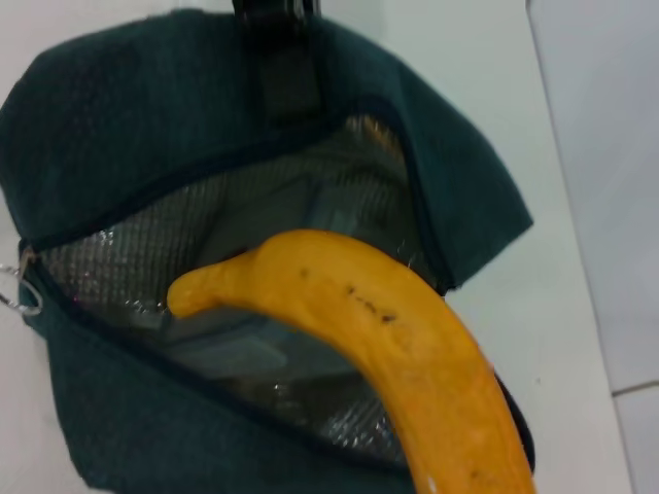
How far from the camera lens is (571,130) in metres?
0.53

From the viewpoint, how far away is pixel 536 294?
500 mm

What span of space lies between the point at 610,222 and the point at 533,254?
62 mm

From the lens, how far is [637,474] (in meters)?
0.47

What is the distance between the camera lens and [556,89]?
54.8 centimetres

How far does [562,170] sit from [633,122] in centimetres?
8.1

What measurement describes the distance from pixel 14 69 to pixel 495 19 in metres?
0.41

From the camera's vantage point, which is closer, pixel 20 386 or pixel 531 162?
pixel 20 386

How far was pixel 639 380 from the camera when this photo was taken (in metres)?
0.47

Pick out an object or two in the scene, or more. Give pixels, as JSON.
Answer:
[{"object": "banana", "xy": [392, 341]}, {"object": "lunch box", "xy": [257, 349]}, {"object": "open bag", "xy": [123, 133]}]

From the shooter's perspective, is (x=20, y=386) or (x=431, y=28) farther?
(x=431, y=28)

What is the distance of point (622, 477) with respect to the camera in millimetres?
468

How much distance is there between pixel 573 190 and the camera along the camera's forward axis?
0.53m

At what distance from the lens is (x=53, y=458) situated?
34.2 cm

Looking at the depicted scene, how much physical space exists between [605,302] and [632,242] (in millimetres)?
53

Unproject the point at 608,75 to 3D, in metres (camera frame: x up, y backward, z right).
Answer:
(0.136, -0.494, 0.213)

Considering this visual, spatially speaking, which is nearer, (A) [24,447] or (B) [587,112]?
(A) [24,447]

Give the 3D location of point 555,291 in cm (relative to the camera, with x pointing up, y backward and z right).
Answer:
(-3.5, -50.8, 17.7)
